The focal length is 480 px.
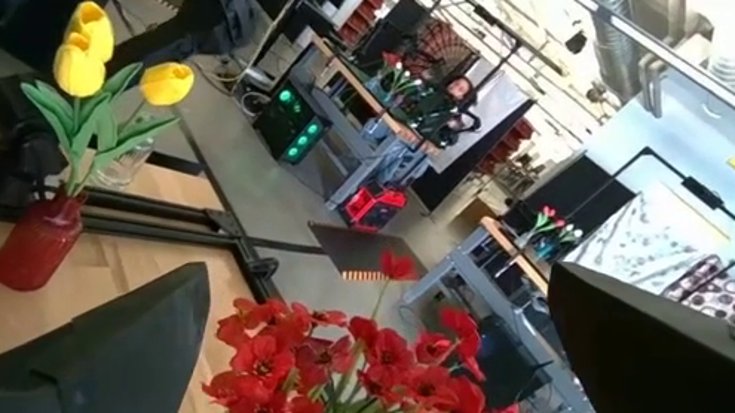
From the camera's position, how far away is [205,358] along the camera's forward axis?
2.031 feet

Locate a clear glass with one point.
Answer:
[125, 164]

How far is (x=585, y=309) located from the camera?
3.90 inches

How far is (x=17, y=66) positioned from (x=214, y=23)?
2199 millimetres

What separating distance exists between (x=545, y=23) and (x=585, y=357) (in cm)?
477.8

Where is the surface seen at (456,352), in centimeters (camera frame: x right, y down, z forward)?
(6.3, 10.4, 35.0)

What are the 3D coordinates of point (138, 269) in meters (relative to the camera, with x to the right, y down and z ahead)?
(-0.316, 0.087, 0.645)

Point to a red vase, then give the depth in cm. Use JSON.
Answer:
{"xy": [36, 244], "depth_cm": 47.1}

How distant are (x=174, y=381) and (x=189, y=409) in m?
0.531

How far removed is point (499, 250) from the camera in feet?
10.850

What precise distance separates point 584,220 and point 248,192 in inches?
94.81

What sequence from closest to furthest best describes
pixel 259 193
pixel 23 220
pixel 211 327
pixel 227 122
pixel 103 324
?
pixel 103 324, pixel 23 220, pixel 211 327, pixel 259 193, pixel 227 122

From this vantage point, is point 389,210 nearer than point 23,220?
No

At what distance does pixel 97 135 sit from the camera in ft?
1.313

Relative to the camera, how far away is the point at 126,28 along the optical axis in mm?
3197

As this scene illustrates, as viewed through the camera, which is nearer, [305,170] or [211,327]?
[211,327]

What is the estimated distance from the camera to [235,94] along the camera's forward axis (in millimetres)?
4020

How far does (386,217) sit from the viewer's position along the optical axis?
13.223 feet

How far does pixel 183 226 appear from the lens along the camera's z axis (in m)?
0.778
